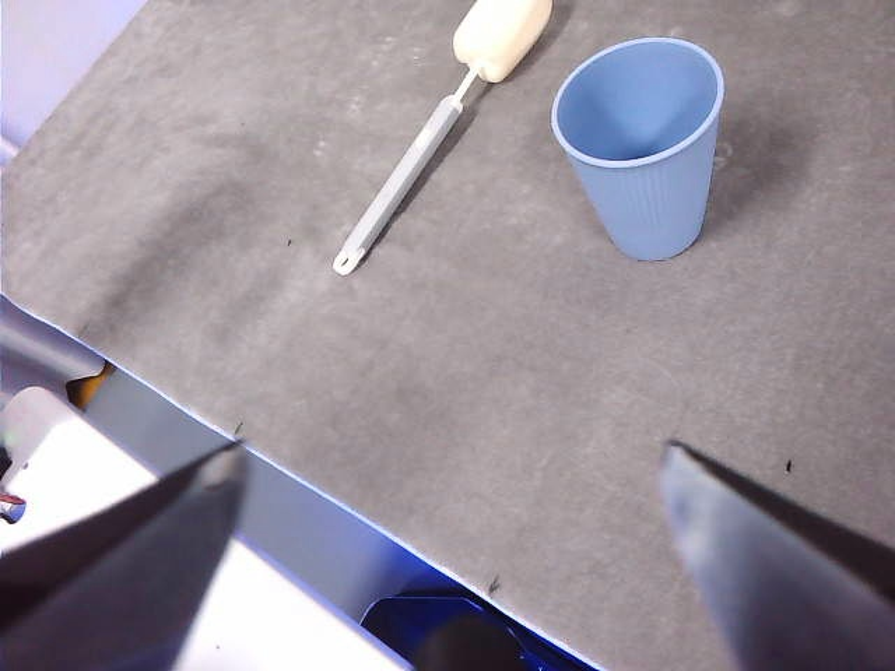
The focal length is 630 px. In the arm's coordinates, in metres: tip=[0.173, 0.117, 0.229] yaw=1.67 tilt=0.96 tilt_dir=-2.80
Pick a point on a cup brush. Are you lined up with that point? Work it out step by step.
Cup brush: at (434, 126)
Going straight down, the gripper lands at: (599, 610)
Offset right in the picture ≈ -0.085 m
Offset up in the picture ≈ 0.349 m
Picture right, in the arm's axes = (cos(yaw), sin(yaw)) = (cos(1.67), sin(1.67)) = (-0.099, 0.995)
Picture up, in the arm's axes = (-sin(yaw), cos(yaw)) = (-0.995, -0.099)
Move = offset right · picture right + offset up · picture up = -0.085 · (-0.099, 0.995) + 0.349 · (-0.995, -0.099) = (-0.339, -0.119) m
Goal = tip + move = (0.173, 0.117) + (-0.339, -0.119) = (-0.166, -0.002) m
Distance to move = √((-0.339)² + (-0.119)²) = 0.359 m
Lined up (within 0.02 m)? 0.359 ≥ 0.02, so no
